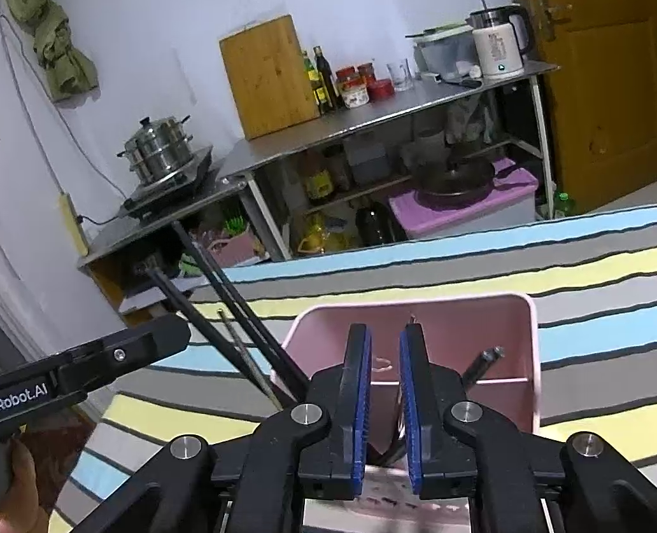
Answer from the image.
real distance the spot at [626, 165] to the spot at [605, 374] (inches) = 64.9
the spot at [329, 142] camera depth (inches) = 59.1
depth reading for the spot at [605, 374] (inches) = 10.0
the spot at [198, 392] vs the spot at [571, 294] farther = spot at [198, 392]
the spot at [605, 218] depth estimate (inches) = 16.5
lens-to-spot at [626, 165] distance (inches) = 53.2
lens-to-spot at [473, 141] distance (inches) = 56.0
